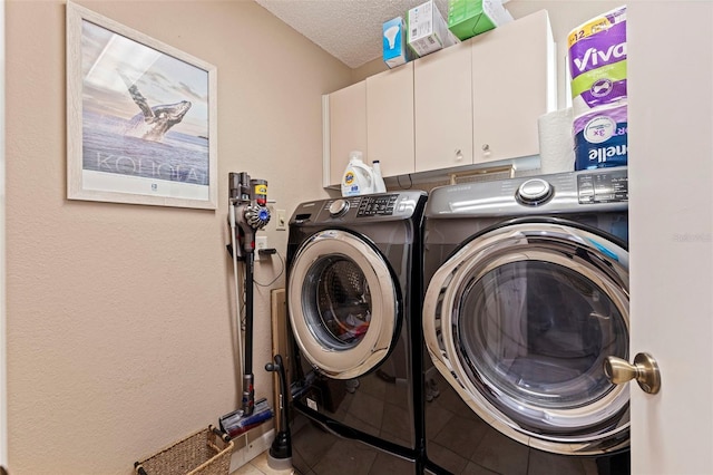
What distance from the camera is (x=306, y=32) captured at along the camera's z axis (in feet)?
6.50

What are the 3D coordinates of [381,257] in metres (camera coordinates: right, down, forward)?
(0.09, 0.07, 1.16)

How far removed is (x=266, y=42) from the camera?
1.79m

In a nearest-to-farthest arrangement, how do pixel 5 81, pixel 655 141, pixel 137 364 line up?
1. pixel 655 141
2. pixel 5 81
3. pixel 137 364

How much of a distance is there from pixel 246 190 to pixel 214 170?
17 cm

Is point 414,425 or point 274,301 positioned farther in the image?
point 274,301

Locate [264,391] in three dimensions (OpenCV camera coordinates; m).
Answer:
(-0.50, 0.84, 1.71)

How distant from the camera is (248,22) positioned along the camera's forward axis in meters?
1.70

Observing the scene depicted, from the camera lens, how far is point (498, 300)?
954 mm

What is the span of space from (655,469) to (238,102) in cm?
190

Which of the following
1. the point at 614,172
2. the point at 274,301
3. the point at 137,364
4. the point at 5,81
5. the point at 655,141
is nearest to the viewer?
the point at 655,141

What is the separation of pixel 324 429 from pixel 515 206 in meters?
1.17

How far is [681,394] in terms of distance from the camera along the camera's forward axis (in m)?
0.43

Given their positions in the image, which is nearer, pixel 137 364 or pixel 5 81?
pixel 5 81

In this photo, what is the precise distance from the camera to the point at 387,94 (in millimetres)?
1861

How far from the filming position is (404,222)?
3.76 ft

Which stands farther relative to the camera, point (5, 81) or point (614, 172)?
point (5, 81)

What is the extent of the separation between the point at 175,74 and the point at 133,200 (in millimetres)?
592

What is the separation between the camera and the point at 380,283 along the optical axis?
113cm

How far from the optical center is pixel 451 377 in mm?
981

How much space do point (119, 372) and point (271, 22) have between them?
1.90 m

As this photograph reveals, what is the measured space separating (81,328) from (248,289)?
607mm

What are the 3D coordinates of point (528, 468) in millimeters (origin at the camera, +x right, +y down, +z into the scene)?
(478, 642, 877)
